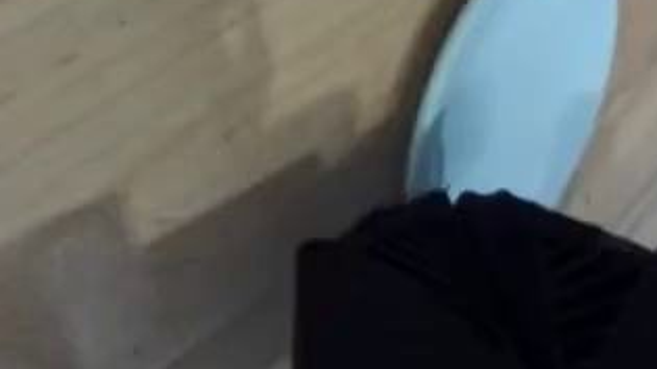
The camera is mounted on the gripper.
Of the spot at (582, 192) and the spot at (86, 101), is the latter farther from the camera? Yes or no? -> no
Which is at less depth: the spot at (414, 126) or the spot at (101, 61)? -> spot at (101, 61)
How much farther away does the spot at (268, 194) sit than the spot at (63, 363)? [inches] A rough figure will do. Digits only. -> 1
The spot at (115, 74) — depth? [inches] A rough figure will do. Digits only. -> 5
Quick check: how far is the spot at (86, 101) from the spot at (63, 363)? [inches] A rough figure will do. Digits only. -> 2
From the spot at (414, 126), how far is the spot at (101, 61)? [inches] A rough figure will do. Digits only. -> 4
